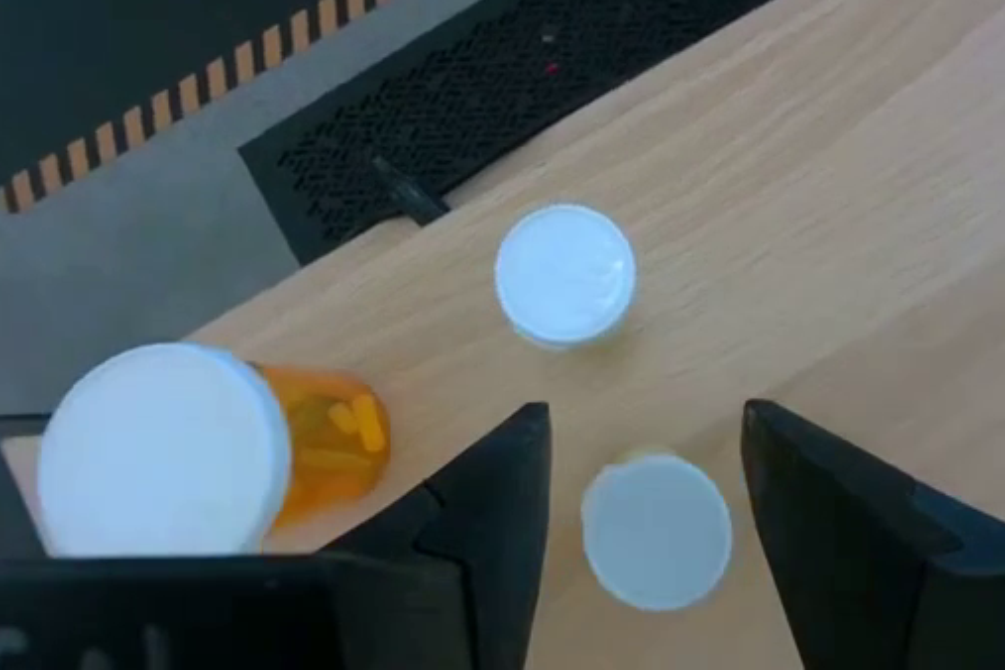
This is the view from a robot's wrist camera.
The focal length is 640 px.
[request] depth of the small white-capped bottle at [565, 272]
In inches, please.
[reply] Around 4.7in
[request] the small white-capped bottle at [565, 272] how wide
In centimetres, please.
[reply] Around 2.6cm
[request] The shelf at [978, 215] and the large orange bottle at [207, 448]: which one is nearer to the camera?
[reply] The large orange bottle
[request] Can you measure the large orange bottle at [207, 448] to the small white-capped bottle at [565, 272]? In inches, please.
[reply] Around 2.9in
